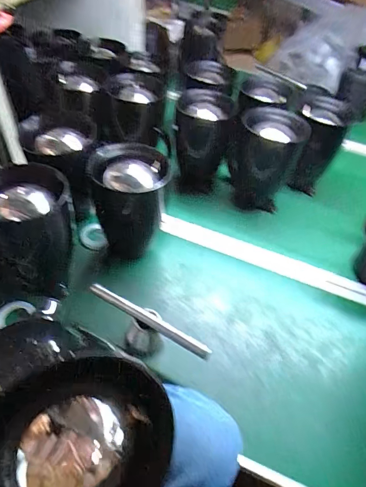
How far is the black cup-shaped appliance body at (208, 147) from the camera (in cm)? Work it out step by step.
Edges: (207, 89), (196, 192)
True size ≈ 24.8 cm
Size in pixels = √((207 - 196)² + (192 - 89)²) = 104 px
Focal length ≈ 340 px
Distance = focal length × true size / size in pixels = 340 × 24.8 / 104 = 81.1 cm
